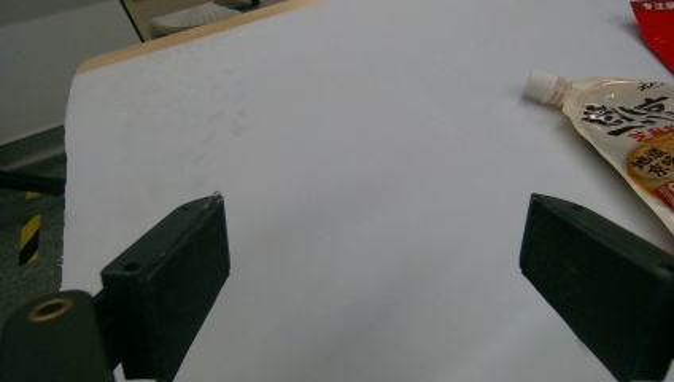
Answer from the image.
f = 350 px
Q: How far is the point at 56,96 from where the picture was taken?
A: 1166 millimetres
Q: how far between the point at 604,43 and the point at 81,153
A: 429 millimetres
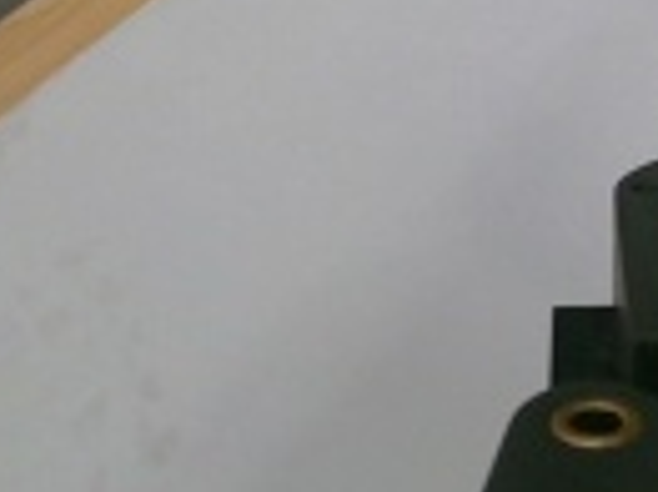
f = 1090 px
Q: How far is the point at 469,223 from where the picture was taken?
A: 355 millimetres
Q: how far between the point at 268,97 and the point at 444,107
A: 73 millimetres
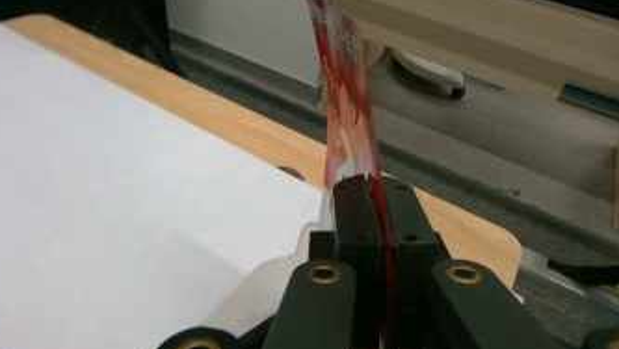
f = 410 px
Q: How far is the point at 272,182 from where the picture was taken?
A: 402 millimetres
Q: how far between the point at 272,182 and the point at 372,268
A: 327 millimetres
